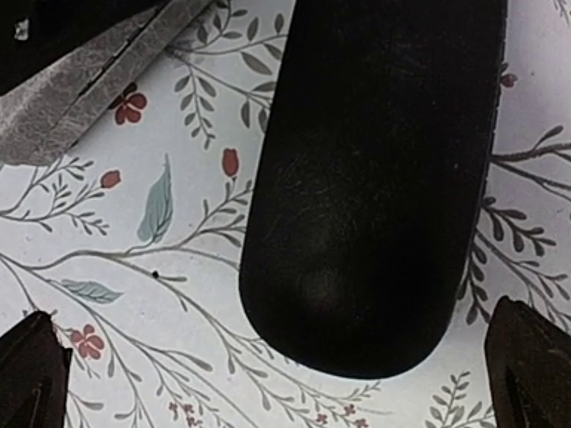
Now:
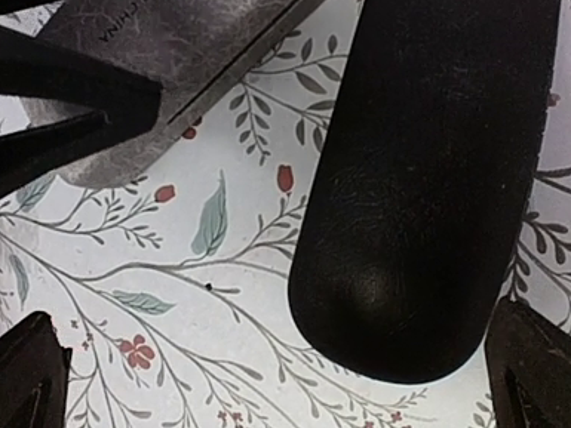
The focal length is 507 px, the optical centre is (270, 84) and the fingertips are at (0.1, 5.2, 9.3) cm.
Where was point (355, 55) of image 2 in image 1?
[294, 33]
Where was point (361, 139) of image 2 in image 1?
[303, 122]
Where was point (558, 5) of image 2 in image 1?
out of view
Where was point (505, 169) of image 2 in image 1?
[456, 148]
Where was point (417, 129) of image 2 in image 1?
[360, 110]
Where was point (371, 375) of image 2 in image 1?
[328, 370]
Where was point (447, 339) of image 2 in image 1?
[407, 332]
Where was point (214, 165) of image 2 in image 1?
[160, 149]
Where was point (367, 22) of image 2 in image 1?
out of view
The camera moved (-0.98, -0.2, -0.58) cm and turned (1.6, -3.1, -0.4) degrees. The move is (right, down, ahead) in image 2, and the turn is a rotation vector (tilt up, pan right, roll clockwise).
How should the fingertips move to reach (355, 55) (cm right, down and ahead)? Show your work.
In image 1: (294, 33)
Lens distortion: small
With the camera's turn undone = (294, 33) rotated by (-1.6, 3.1, 0.4) degrees = (322, 47)
Disparity in x = 322 − 355 = -33 px
Pixels from centre = 322 − 270 = 52 px
Depth = (focal length × move right − pixels from centre × move ahead) ÷ disparity = (507 × (-0.98) − 52 × (-0.58)) ÷ (-33) = (-496.86 − (-30.16)) ÷ (-33) = -466.7 ÷ (-33) = 14.1 cm
Right of the camera = (x − centre x) × depth ÷ focal length = (355 − 270) × 14.1 ÷ 507 = 2.4 cm
Down from the camera = (y − centre y) × depth ÷ focal length = (55 − 84) × 14.1 ÷ 507 = -0.8 cm
Offset = (right, down, depth) − fingertips = (2.4, -0.8, 14.1) − (0.1, 5.2, 9.3) = (2.3, -6.0, 4.8) cm
Between the fingers? no
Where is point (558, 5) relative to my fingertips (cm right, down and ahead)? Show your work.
In image 1: out of view, so can't triangulate
Depth by eye ≈ 12.7 cm
Right of the camera ≈ 8.2 cm
Down from the camera ≈ -2.3 cm
Offset = (right, down, depth) − fingertips = (8.2, -2.3, 12.7) − (0.1, 5.2, 9.3) = (8.1, -7.5, 3.4) cm
Between the fingers? no
